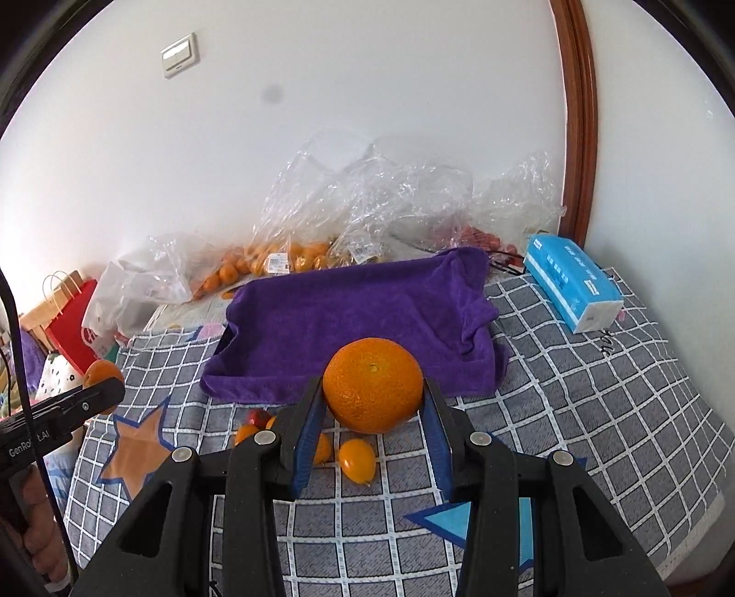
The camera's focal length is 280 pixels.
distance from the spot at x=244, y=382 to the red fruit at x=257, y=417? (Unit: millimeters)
42 millimetres or so.

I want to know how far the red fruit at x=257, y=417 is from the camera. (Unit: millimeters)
260 millimetres or so.

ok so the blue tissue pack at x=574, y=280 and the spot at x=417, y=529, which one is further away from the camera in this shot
The more distant is the blue tissue pack at x=574, y=280.

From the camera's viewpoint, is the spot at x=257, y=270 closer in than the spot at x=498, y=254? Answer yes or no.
no

